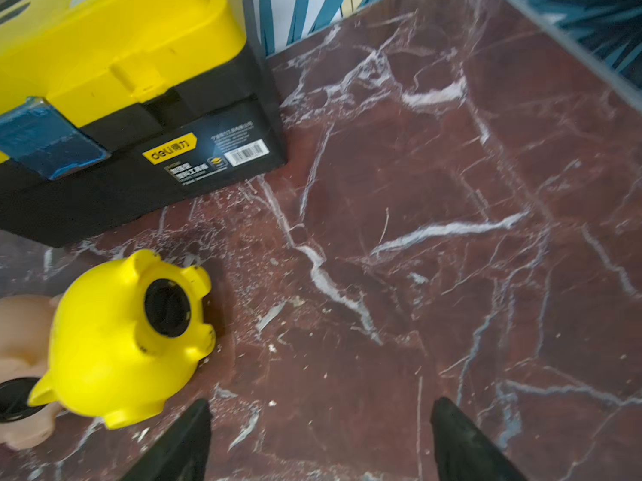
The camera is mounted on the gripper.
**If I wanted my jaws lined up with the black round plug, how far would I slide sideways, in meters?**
Left: 0.121 m

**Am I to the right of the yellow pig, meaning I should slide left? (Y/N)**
Y

